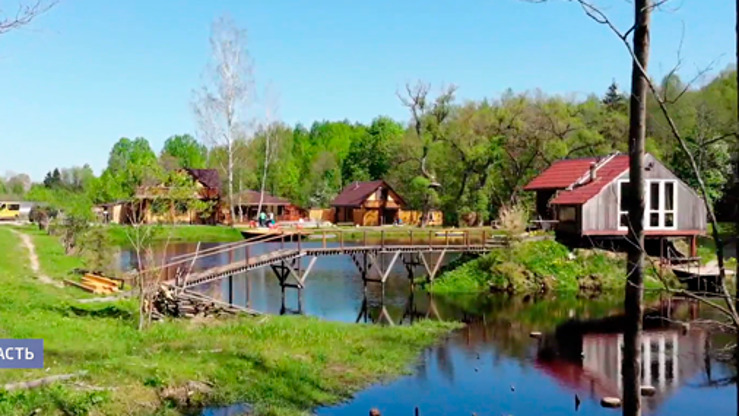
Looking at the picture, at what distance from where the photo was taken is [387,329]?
76.1 ft

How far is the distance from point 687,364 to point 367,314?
11521mm

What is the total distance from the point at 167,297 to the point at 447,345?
8.55 meters

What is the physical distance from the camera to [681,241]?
121ft

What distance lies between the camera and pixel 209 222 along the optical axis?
2586 inches

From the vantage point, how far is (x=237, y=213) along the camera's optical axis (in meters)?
67.9

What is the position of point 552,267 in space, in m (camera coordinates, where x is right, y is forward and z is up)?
(8.35, 34.18, -2.74)

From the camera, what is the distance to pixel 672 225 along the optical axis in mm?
35043

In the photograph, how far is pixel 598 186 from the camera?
3497 cm

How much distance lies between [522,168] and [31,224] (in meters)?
44.2

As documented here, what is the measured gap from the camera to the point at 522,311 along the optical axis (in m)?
28.3

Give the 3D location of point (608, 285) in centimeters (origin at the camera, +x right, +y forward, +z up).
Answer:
(1058, 3334, -344)

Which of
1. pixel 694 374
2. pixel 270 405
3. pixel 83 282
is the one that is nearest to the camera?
pixel 270 405

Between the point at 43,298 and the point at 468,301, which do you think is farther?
the point at 468,301

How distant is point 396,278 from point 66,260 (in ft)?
54.1

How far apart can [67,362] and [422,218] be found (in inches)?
2046

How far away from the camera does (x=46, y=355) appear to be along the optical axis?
47.9 feet

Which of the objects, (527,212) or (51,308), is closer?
(51,308)

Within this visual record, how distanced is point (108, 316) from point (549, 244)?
21396mm

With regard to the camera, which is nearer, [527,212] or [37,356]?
[37,356]

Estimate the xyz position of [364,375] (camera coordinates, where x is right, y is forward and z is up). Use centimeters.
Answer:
(-13, 1775, -404)

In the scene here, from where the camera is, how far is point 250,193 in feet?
231

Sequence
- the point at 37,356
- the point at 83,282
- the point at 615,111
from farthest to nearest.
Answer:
1. the point at 615,111
2. the point at 83,282
3. the point at 37,356
